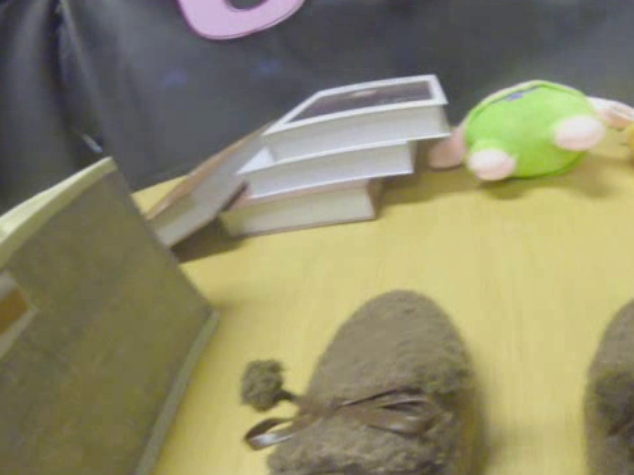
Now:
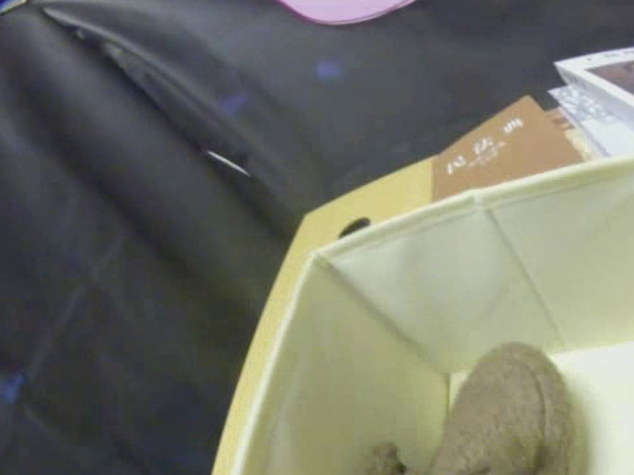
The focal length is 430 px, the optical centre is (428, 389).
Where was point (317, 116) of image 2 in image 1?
[159, 114]
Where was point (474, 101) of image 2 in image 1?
hidden
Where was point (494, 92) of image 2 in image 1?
hidden
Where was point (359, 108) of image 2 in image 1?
[190, 112]
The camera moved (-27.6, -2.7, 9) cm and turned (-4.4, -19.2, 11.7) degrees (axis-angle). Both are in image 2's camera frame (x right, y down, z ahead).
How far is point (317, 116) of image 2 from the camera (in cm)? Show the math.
Same point in image 1: (159, 114)
Lens distortion: too large to triangulate
Estimated depth ≈ 63.4 cm
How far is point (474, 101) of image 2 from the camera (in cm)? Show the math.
Same point in image 1: hidden, so can't triangulate
Estimated depth ≈ 60.0 cm
